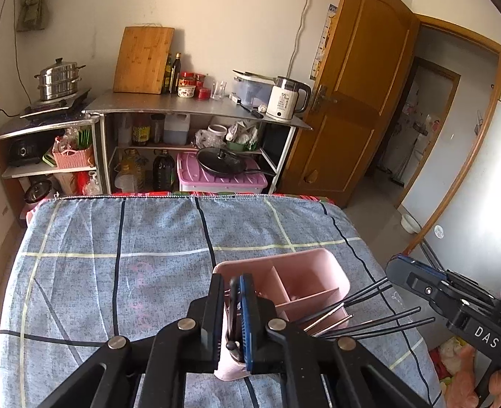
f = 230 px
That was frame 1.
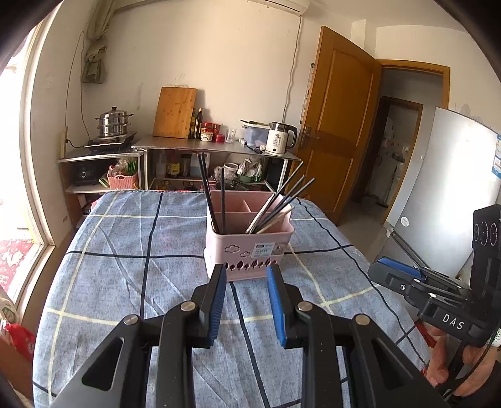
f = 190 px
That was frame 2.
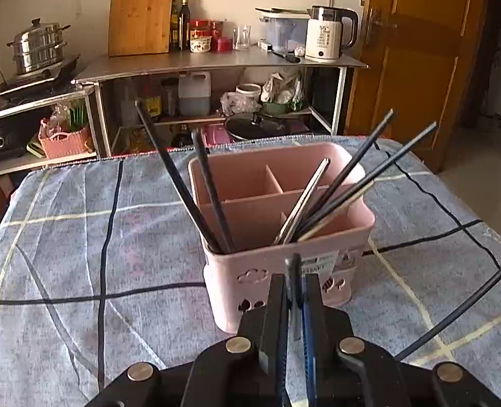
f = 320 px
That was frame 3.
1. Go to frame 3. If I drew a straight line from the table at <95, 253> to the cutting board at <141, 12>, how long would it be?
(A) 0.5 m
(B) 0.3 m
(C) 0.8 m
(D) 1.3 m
(D)
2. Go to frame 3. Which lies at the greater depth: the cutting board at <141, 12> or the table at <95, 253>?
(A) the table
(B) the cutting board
(B)
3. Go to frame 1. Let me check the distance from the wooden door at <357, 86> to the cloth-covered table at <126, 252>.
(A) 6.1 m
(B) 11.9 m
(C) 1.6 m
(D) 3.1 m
(C)
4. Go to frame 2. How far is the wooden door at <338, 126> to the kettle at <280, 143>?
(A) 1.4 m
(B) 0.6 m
(B)
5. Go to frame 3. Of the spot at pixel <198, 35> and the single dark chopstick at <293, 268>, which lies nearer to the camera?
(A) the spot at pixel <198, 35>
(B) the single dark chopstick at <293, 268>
(B)
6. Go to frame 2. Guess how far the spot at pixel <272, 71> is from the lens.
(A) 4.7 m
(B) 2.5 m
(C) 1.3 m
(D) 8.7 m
(C)
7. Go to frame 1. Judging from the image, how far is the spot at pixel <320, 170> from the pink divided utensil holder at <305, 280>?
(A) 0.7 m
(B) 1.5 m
(B)
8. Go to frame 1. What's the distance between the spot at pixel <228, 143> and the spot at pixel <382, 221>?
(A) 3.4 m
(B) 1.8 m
(B)
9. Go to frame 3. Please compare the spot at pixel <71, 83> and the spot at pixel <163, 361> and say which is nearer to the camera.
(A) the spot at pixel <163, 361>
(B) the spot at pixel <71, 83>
(A)
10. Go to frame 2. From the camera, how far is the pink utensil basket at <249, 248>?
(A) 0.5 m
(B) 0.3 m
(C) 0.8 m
(B)
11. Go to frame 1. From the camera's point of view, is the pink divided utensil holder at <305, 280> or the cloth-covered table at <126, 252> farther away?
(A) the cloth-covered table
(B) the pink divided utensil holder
(A)
